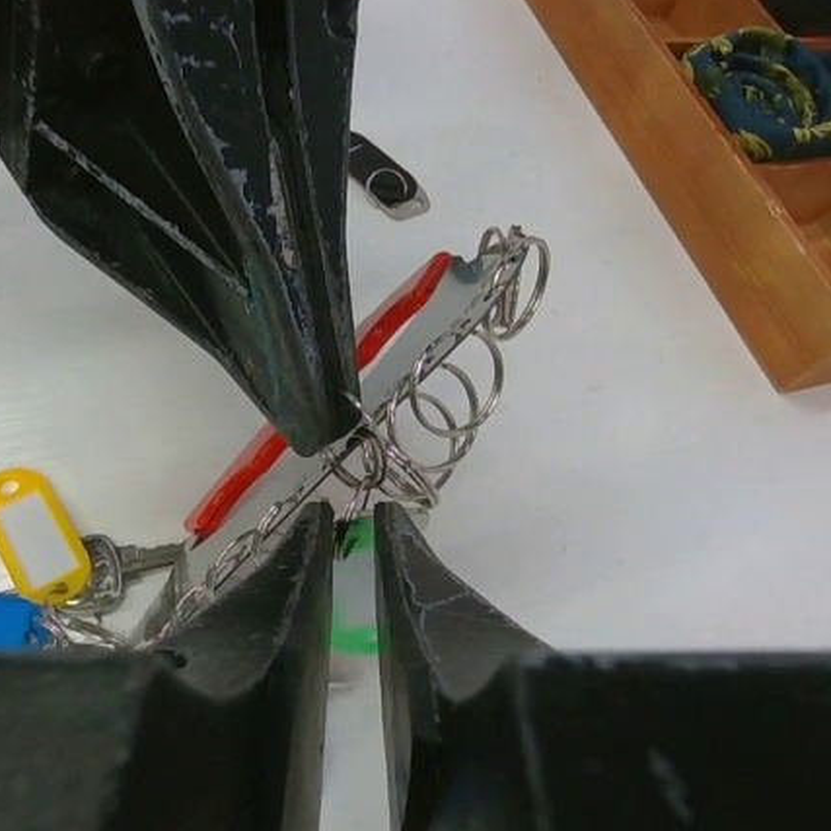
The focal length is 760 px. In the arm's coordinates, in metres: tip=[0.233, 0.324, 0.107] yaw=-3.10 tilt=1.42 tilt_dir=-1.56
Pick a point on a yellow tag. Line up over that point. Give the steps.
Yellow tag: pixel (24, 518)
Going straight down, the gripper lands at: (281, 644)
Error right in the picture ≈ -0.081 m
Error up in the picture ≈ 0.031 m
Picture right, in the arm's axes = (cos(yaw), sin(yaw)) = (cos(-3.10), sin(-3.10)) = (-0.999, -0.042)
Picture up, in the arm's axes = (-sin(yaw), cos(yaw)) = (0.042, -0.999)
Move = error right * picture right + error up * picture up = -0.081 * (-0.999, -0.042) + 0.031 * (0.042, -0.999) = (0.082, -0.028) m
Goal = tip + move = (0.233, 0.324) + (0.082, -0.028) = (0.315, 0.296) m
Length of the move = sqrt(0.082^2 + (-0.028)^2) = 0.087 m
Already lined up (within 0.02 m)? 0.087 >= 0.02, so no
